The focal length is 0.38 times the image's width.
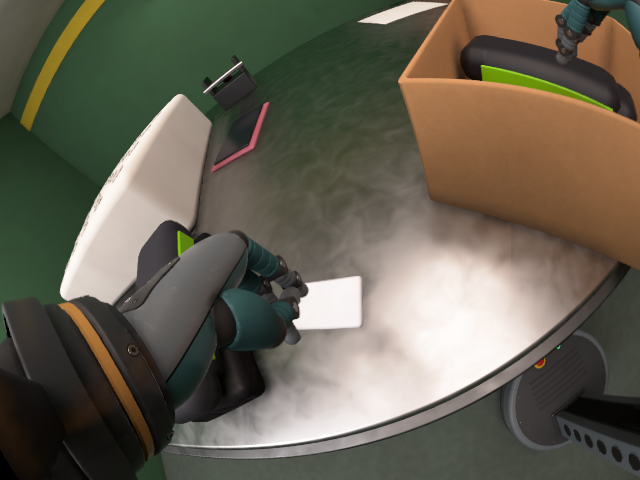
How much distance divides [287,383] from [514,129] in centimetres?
45.2

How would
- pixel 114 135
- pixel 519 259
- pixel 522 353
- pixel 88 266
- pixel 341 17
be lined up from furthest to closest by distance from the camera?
pixel 114 135, pixel 341 17, pixel 88 266, pixel 519 259, pixel 522 353

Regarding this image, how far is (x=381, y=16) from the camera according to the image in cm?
101.7

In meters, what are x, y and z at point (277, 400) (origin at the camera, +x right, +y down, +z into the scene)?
(-0.069, 0.261, 0.334)

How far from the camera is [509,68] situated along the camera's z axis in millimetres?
250

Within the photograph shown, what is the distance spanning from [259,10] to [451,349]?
248.1cm

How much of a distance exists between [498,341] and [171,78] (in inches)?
103.73

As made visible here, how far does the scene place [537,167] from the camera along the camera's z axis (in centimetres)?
18.3

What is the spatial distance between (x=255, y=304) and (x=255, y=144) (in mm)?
773

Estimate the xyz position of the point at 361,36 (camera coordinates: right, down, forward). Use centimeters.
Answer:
(21.6, -106.0, 94.7)

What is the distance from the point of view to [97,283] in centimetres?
69.5

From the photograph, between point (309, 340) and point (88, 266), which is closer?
point (309, 340)

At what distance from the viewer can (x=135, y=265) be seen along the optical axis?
702mm

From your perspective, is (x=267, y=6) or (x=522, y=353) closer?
(x=522, y=353)

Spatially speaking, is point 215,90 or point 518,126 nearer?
point 518,126

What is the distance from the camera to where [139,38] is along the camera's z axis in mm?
1167

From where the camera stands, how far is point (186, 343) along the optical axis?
0.066 m

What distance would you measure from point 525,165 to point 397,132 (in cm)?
33.5

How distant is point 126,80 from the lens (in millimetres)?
1399

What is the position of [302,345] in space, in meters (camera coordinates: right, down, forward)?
(-0.028, 0.168, 0.364)

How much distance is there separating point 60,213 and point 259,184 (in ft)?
8.321

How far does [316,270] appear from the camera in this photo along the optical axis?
0.419 meters

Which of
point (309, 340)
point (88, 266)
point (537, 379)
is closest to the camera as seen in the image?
point (309, 340)
